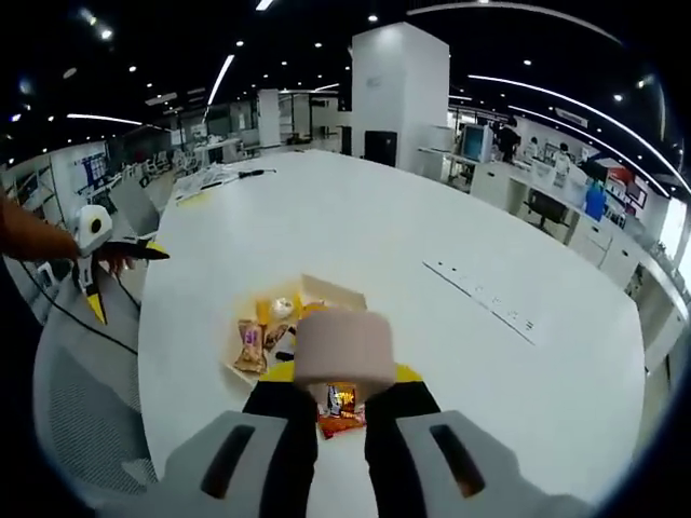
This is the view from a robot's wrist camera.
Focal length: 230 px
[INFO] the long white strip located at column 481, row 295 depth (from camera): 381 mm
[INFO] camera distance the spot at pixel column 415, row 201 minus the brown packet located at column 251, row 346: 505 mm
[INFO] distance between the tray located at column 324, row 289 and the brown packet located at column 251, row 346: 148 mm
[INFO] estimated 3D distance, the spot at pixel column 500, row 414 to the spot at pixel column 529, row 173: 2495 mm
